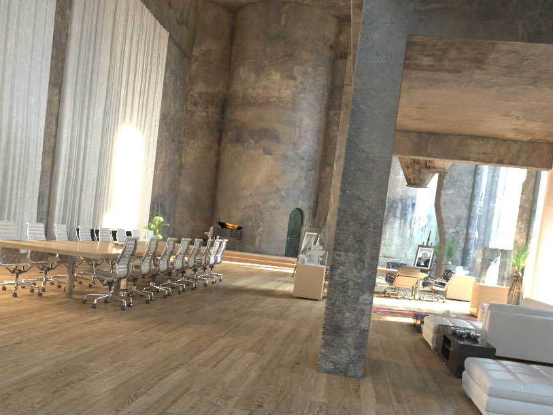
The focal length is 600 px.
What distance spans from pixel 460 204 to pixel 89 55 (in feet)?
40.0

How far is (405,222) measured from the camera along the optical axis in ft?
87.3

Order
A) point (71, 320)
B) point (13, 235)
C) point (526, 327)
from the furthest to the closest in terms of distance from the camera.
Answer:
point (13, 235) → point (526, 327) → point (71, 320)

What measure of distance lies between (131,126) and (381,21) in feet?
54.4

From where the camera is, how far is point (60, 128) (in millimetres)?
16512

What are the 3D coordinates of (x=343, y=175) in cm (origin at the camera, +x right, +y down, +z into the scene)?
(63, -29, 581)

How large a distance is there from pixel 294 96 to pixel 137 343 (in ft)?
74.3

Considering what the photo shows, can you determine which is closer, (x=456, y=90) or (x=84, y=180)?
(x=456, y=90)

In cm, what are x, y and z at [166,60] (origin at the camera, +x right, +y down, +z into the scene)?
(-447, -591, 2489)

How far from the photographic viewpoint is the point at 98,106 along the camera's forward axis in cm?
1860

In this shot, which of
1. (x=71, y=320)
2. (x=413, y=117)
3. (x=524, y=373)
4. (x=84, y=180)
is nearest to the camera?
(x=524, y=373)

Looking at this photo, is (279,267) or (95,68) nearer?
(95,68)

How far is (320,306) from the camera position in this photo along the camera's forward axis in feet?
37.7

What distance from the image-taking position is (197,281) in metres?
13.5

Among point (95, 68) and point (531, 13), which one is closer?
point (531, 13)

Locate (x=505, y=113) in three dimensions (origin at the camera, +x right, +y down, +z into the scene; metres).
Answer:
(3.99, -1.62, 10.86)

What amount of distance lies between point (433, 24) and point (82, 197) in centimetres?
1417

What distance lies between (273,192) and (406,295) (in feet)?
37.8

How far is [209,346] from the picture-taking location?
6.29 meters

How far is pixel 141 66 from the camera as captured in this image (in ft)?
71.4

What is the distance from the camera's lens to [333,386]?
17.0 ft

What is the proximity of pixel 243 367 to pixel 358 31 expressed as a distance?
4.40m

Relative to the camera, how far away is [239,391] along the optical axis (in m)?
4.64
